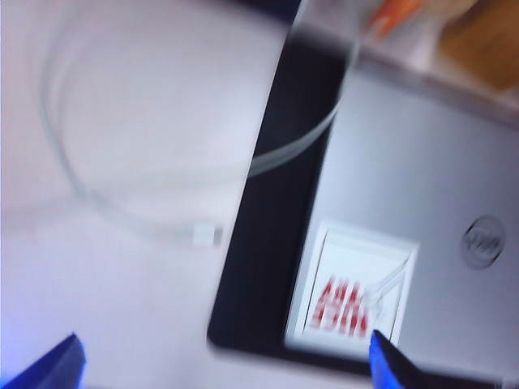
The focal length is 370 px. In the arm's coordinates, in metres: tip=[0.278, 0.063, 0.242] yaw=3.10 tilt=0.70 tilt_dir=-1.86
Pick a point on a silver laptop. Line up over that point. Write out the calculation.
Silver laptop: at (430, 185)
Going straight down, the gripper lands at: (203, 269)
Gap right in the image ~ 0.195 m
Gap up in the image ~ 0.076 m
Image right, in the arm's axes = (cos(yaw), sin(yaw)) = (cos(3.10), sin(3.10)) = (-0.999, 0.042)
Image up, in the arm's axes = (-sin(yaw), cos(yaw)) = (-0.042, -0.999)
Move = gap right * image right + gap up * image up = 0.195 * (-0.999, 0.042) + 0.076 * (-0.042, -0.999) = (-0.198, -0.068) m
Target = tip + move = (0.278, 0.063) + (-0.198, -0.068) = (0.080, -0.005) m
Length of the move = sqrt((-0.198)**2 + (-0.068)**2) = 0.209 m
Already lined up (within 0.02 m)? 0.209 >= 0.02, so no
